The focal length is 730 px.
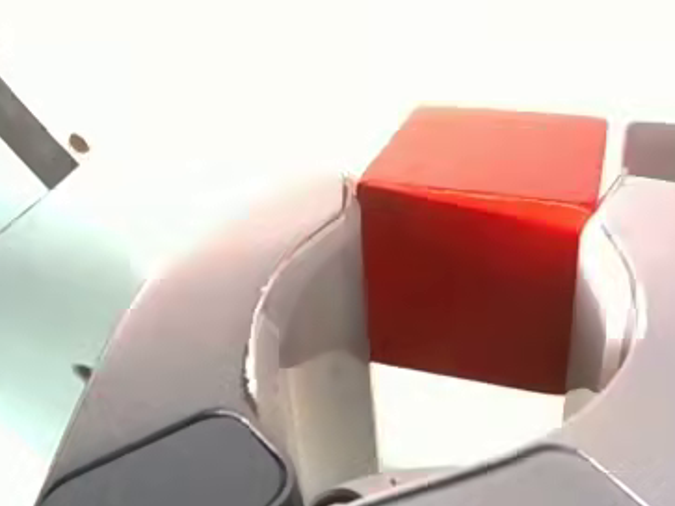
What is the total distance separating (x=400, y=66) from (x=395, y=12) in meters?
0.013

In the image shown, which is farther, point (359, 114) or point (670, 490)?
point (359, 114)

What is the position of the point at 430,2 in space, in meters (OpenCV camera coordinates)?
(0.022, -0.060, 0.172)

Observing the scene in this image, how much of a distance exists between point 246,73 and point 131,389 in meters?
0.136

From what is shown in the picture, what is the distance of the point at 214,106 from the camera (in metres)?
0.207

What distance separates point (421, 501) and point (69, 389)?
271mm

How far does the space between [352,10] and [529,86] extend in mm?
47

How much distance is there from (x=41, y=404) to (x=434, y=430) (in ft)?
0.569

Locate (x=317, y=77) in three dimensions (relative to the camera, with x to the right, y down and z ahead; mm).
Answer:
(-5, -47, 193)

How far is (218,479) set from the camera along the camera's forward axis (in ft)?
0.225

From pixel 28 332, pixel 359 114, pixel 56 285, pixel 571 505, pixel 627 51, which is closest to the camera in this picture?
pixel 571 505

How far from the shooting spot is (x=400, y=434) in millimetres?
252

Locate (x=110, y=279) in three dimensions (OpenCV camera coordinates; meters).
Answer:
(-0.080, 0.010, 0.259)

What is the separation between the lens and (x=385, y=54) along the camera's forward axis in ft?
0.600

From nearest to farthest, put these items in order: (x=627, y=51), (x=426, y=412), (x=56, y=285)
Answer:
(x=627, y=51) < (x=426, y=412) < (x=56, y=285)

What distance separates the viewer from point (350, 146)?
0.199m

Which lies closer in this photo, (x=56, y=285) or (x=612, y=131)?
(x=612, y=131)

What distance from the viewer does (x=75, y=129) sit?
0.228 m

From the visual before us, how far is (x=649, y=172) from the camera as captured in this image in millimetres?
177

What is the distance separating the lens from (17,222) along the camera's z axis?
260 mm

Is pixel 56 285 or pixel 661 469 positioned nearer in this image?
pixel 661 469

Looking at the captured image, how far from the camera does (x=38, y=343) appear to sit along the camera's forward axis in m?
0.293

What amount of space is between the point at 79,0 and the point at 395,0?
9.1cm
